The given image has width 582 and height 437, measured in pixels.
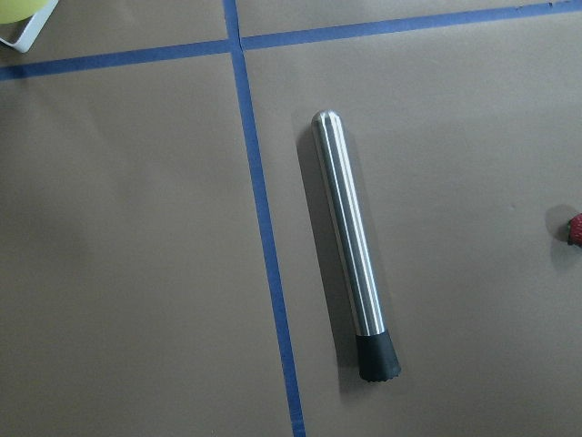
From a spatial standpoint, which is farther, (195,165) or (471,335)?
(471,335)

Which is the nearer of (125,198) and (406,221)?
(125,198)

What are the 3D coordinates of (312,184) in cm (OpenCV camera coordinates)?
(1.6, -2.9, 33.2)

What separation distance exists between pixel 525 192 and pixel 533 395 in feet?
0.567

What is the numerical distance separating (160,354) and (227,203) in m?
0.126

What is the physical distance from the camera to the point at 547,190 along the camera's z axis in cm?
35.5

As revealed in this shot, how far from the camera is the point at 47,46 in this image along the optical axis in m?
0.307

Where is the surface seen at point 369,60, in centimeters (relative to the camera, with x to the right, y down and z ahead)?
(6.2, -12.7, 33.5)

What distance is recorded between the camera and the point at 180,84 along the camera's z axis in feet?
1.045

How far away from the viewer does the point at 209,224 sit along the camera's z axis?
0.324 m

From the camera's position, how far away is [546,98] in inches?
13.90

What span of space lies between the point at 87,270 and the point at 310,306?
0.558ft

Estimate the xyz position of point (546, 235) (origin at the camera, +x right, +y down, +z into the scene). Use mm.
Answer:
(216, 12, 356)

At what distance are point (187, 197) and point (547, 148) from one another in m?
0.299

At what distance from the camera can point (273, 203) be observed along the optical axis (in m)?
0.329

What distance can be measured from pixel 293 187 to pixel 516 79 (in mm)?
207

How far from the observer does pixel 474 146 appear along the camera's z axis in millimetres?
347

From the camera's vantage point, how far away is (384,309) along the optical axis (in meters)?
0.341

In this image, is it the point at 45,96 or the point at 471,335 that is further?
the point at 471,335

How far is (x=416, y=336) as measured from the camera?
1.132 ft

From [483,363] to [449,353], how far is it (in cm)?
3.1
